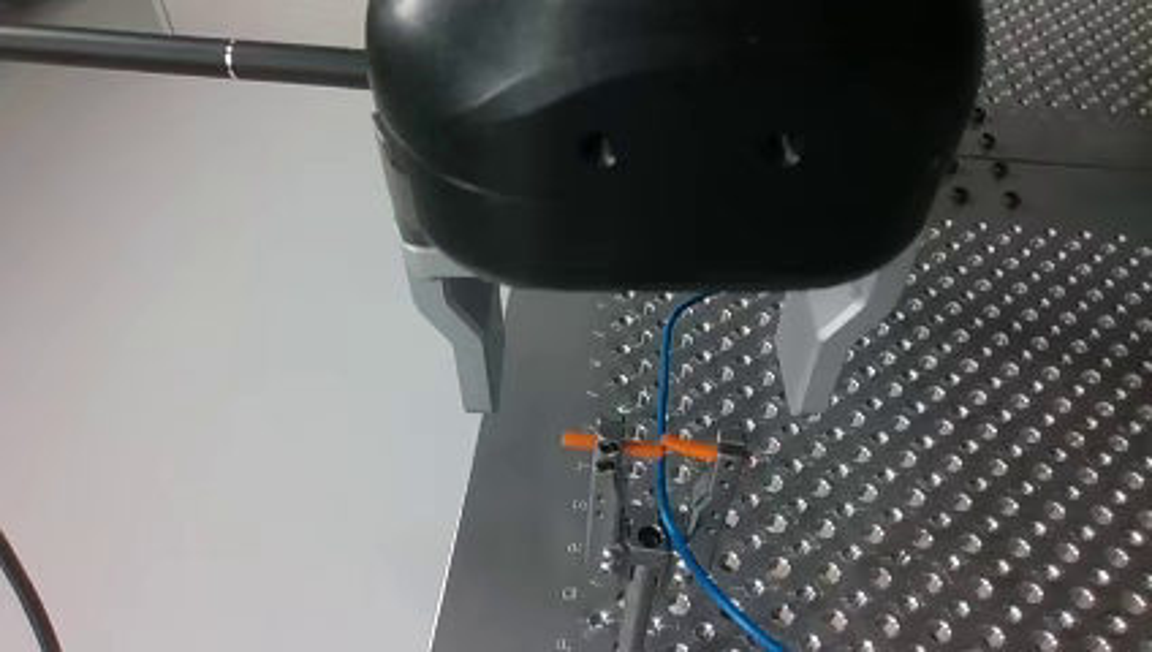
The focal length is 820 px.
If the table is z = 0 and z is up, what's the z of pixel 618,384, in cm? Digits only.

0.0

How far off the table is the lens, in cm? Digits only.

30.8

